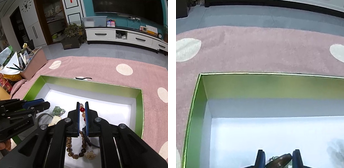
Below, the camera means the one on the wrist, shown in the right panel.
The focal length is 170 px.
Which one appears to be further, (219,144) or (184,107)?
(184,107)

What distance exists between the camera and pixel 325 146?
0.18 meters

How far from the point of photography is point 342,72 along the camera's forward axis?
0.945ft

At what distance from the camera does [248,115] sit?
192 mm

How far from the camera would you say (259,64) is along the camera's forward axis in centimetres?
27.1

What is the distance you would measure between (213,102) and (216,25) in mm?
1236

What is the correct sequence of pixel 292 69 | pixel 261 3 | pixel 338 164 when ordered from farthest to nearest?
pixel 261 3 > pixel 292 69 > pixel 338 164

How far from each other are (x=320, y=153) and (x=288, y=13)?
5.225 feet

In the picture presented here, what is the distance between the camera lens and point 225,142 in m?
0.17

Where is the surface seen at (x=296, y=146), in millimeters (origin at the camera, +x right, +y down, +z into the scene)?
(41, 70, 178)

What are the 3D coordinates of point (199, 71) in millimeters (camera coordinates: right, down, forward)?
(-92, -21, 248)

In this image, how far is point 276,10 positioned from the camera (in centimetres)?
156.5

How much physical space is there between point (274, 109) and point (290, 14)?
1553mm

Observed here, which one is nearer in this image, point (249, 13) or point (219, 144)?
point (219, 144)

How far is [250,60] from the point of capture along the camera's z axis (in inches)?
10.89

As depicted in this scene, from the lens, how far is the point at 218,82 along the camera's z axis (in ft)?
0.49

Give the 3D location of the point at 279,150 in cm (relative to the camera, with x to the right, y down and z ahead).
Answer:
(2.1, 7.2, 17.4)

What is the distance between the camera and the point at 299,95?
0.17 m

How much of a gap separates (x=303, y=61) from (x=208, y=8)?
1494 mm

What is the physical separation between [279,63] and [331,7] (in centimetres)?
170.5

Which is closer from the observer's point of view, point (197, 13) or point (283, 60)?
point (283, 60)

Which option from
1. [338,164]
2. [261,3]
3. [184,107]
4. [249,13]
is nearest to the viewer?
[338,164]

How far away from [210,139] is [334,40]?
0.34 metres
